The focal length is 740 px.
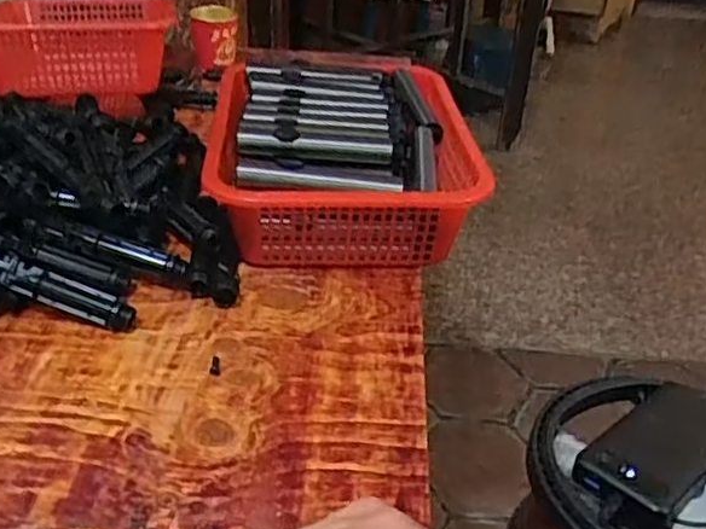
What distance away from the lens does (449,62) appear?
2564 mm

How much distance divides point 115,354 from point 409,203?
26.3cm

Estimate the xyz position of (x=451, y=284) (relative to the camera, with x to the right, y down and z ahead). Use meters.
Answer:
(0.231, 0.047, 1.751)

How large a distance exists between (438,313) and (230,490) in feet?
4.045

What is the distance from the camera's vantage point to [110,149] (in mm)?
692

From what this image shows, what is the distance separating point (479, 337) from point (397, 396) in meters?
1.110

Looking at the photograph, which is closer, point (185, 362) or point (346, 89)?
point (185, 362)

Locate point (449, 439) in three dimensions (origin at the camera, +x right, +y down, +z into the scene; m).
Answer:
(0.175, 0.318, 1.356)

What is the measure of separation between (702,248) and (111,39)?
1640mm

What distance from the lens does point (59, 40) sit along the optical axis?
0.806m

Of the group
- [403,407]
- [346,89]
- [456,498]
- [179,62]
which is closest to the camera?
[403,407]

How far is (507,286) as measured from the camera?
1786mm

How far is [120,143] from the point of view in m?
0.713

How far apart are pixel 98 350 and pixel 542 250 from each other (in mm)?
1513

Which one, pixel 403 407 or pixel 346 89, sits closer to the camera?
pixel 403 407

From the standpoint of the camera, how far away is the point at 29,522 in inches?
17.29

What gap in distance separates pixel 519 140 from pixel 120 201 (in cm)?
214.5

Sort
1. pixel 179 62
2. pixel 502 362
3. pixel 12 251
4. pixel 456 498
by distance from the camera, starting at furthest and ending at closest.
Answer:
1. pixel 502 362
2. pixel 456 498
3. pixel 179 62
4. pixel 12 251

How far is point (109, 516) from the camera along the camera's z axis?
1.466 ft

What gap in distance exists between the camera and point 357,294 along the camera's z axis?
646mm

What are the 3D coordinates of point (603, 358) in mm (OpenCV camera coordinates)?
(527, 197, 1579)

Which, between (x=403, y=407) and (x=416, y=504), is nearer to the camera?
(x=416, y=504)

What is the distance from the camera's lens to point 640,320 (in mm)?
1678
